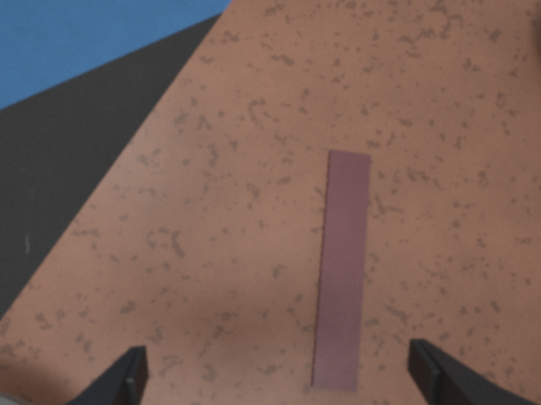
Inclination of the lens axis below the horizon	73 deg
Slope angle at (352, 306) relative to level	0 deg
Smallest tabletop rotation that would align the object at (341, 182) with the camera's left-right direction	85 deg
